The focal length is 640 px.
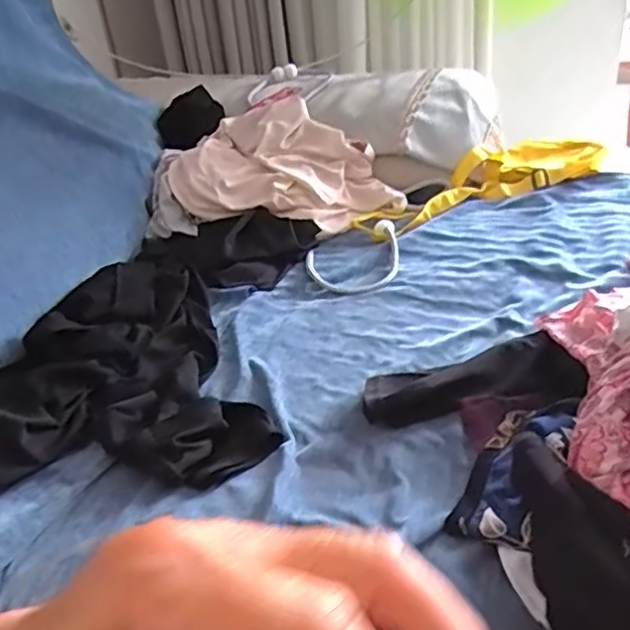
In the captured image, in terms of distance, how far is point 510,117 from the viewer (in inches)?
60.58

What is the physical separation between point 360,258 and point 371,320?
0.142 meters

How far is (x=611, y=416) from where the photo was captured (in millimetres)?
455

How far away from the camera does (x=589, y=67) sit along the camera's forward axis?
1552mm

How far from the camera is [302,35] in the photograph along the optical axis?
5.331ft

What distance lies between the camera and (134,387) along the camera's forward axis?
64.5 cm

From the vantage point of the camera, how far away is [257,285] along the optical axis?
820mm

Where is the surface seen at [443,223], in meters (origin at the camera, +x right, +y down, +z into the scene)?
(0.181, -0.130, 0.901)

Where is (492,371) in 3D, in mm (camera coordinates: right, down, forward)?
(164, 52, 589)

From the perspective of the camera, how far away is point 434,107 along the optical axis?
3.266ft

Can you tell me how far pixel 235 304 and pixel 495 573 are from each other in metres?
0.453

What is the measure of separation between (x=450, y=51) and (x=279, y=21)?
1.437 ft

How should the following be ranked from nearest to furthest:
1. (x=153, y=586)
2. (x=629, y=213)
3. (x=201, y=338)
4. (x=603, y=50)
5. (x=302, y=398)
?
(x=153, y=586) → (x=302, y=398) → (x=201, y=338) → (x=629, y=213) → (x=603, y=50)

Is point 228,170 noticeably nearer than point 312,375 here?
No

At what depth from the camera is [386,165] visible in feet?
3.289

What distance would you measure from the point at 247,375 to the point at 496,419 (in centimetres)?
25.5

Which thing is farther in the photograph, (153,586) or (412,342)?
(412,342)

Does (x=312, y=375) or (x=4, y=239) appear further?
(x=4, y=239)

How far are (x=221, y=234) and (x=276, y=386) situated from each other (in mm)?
318

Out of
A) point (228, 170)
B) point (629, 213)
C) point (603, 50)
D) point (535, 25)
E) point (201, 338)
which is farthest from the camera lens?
point (603, 50)

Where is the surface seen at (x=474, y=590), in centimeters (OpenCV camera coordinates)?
(10.8, 18.6, 43.2)

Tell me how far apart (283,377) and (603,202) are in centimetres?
52.8

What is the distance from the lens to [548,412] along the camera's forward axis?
1.759 ft
